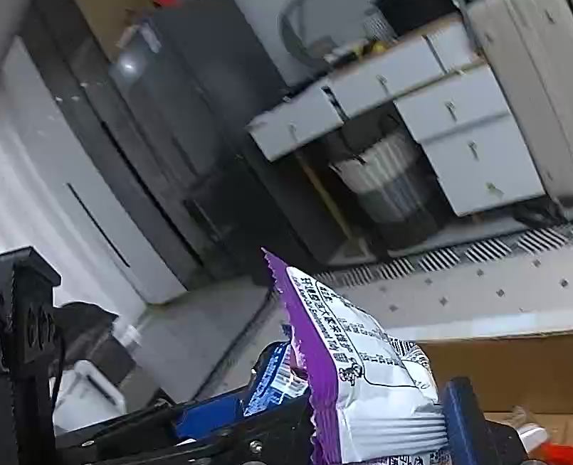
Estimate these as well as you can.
Where along the depth axis is the surface at (251,119), counting from the camera?
a: 1.30 meters b: 2.26 meters c: 3.94 meters
Answer: b
Need depth of the surface at (222,170) from the camera.
a: 1.55 meters b: 2.37 meters c: 1.02 meters d: 0.67 meters
Answer: b
How far off is the surface at (251,119) from the surface at (384,3)?
a: 1.00 meters b: 1.79 meters
Answer: a
Tell which is farther away: the surface at (193,267) or the surface at (460,141).
a: the surface at (193,267) b: the surface at (460,141)
Answer: a
How far back is the surface at (206,385) relative to the surface at (384,3), as seen by the camera?
a: 0.66 meters b: 1.14 meters
Answer: a
